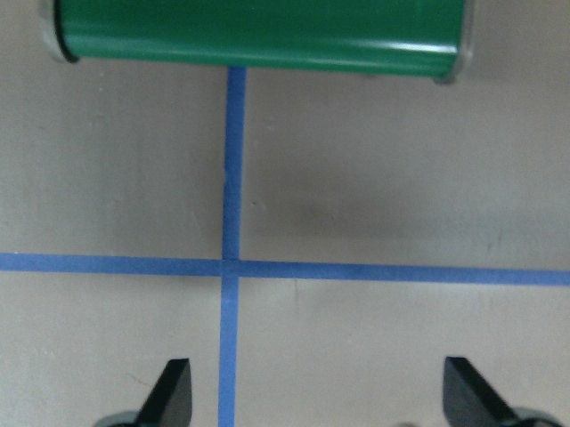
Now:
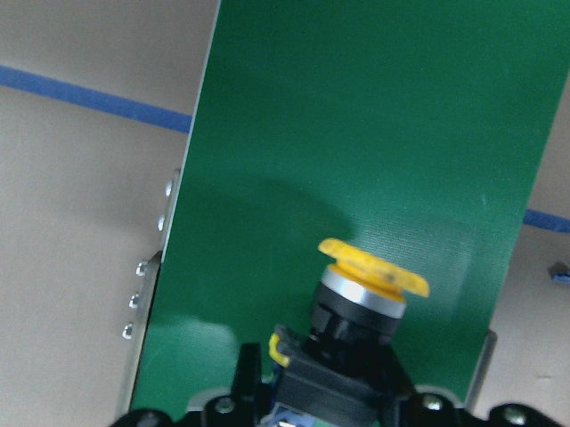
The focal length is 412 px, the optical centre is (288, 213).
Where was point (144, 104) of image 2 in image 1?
out of view
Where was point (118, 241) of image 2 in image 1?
out of view
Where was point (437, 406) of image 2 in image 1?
on the gripper
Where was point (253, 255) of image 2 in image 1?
out of view
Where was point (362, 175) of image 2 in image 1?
out of view
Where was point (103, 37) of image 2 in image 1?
out of view
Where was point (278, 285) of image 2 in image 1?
out of view
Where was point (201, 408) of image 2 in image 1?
on the gripper
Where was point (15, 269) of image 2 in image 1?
out of view
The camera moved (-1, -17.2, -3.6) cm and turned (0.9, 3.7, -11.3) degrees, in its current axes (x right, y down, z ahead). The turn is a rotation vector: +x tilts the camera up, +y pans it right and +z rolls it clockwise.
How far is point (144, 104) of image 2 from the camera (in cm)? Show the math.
Same point in image 1: out of view, so can't triangulate
Estimated depth ≈ 22.6 cm
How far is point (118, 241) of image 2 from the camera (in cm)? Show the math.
Same point in image 1: out of view, so can't triangulate
Estimated depth ≈ 23.6 cm
